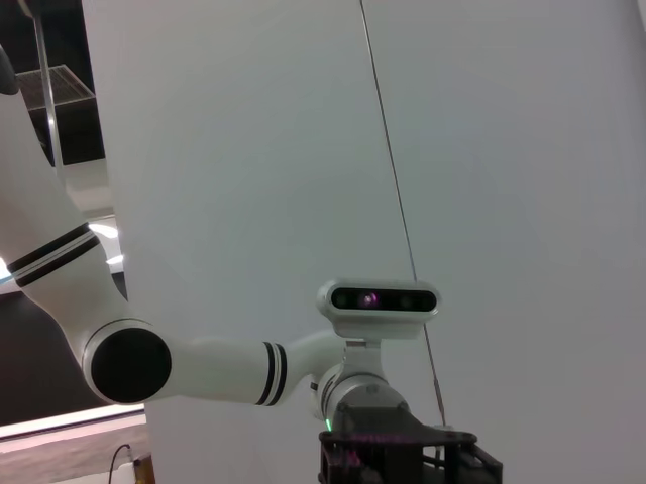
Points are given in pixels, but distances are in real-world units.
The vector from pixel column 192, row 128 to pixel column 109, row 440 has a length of 4149 millimetres.
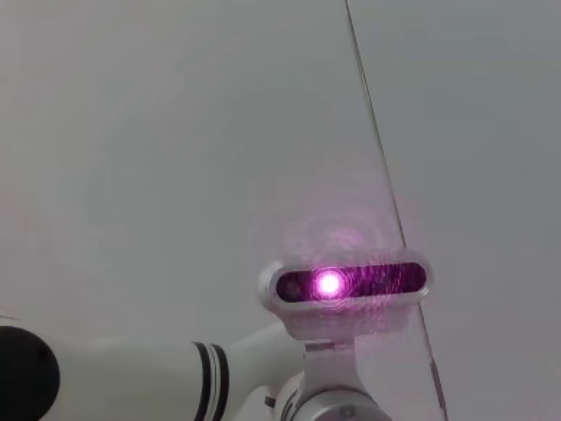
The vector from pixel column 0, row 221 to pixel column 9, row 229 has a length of 11 millimetres.
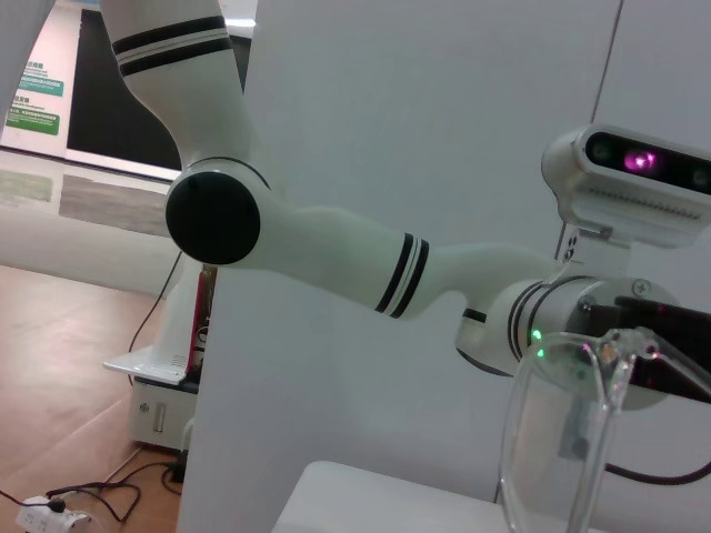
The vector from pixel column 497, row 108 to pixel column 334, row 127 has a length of 177 millimetres.
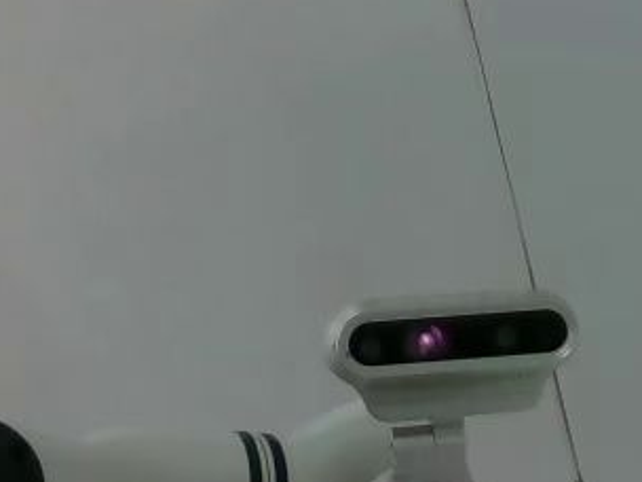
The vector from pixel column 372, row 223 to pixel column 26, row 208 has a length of 217 millimetres.
